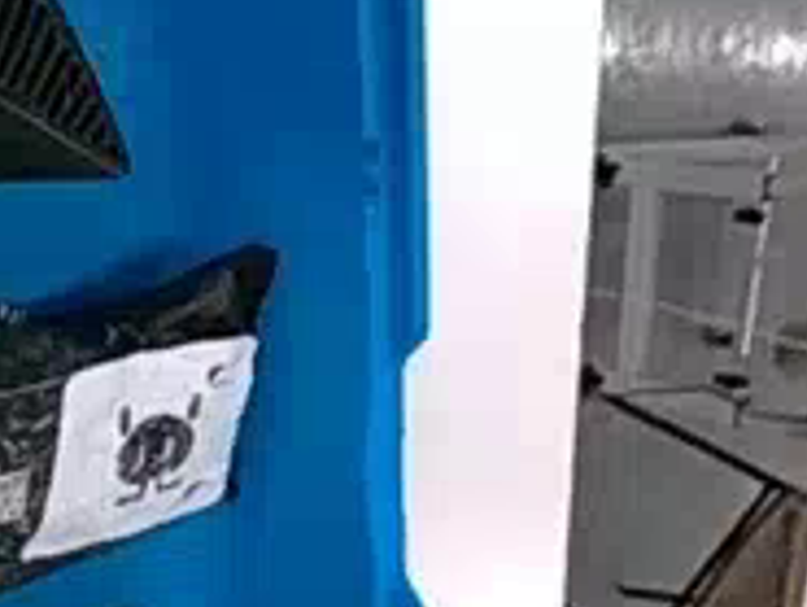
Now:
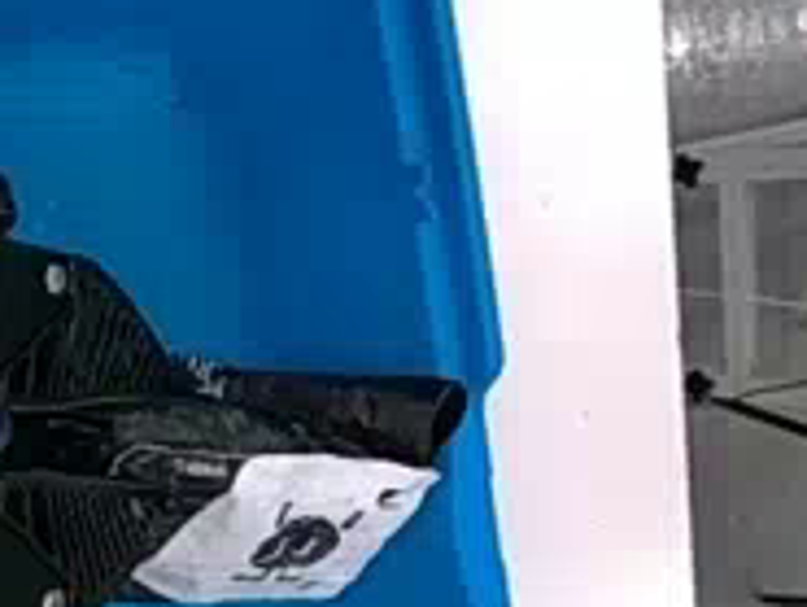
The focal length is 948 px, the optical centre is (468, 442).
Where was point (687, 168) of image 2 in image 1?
[605, 169]
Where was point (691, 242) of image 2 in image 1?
[603, 237]
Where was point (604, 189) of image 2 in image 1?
[530, 184]
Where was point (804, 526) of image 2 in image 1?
[671, 526]
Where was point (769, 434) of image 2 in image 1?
[649, 434]
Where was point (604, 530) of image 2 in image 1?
[492, 499]
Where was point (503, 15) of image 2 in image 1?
[460, 9]
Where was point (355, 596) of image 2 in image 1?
[263, 529]
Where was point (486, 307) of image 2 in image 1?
[420, 279]
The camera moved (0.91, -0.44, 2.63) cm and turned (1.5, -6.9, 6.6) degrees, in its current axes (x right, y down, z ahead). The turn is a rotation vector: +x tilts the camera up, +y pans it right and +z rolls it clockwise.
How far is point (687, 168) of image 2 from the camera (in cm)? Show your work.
Match in image 1: (605, 169)
Lens distortion: small
With the camera's turn undone = (605, 169) rotated by (-1.5, 6.9, -6.6) degrees = (691, 169)
Parallax in x = 691 − 687 = 4 px, too small to triangulate
Depth by eye ≈ 112.3 cm
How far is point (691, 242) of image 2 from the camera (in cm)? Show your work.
Match in image 1: (603, 237)
Lens distortion: small
With the camera's turn undone = (603, 237) rotated by (-1.5, 6.9, -6.6) degrees = (697, 237)
Parallax in x = 697 − 691 = 6 px, too small to triangulate
Depth by eye ≈ 171.9 cm
